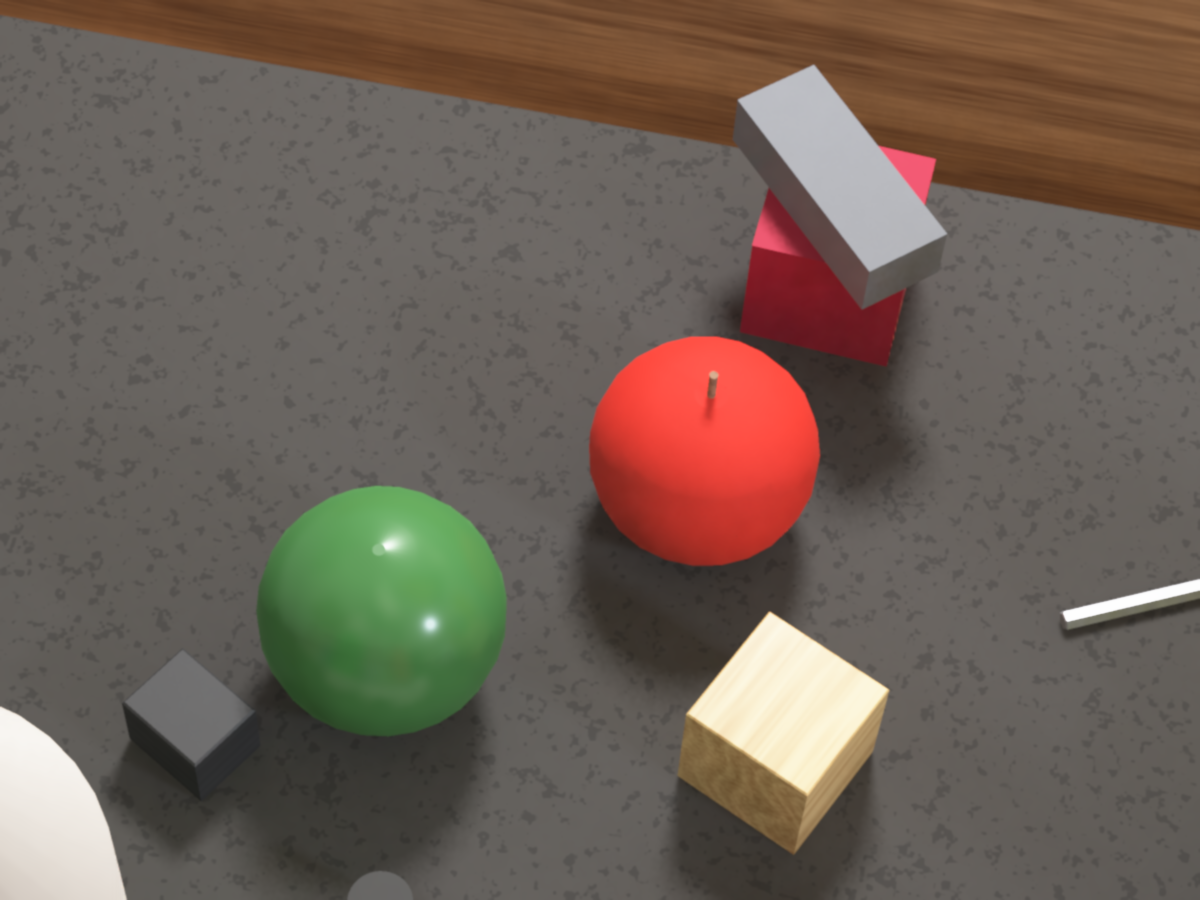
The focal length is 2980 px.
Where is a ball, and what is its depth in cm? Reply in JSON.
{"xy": [381, 611], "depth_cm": 78.2}
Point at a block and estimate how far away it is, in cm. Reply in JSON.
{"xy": [838, 186], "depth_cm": 85.9}
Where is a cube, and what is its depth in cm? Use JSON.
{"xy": [781, 732], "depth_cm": 79.6}
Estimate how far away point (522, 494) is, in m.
0.88
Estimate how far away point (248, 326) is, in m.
0.90
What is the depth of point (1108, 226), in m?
0.94
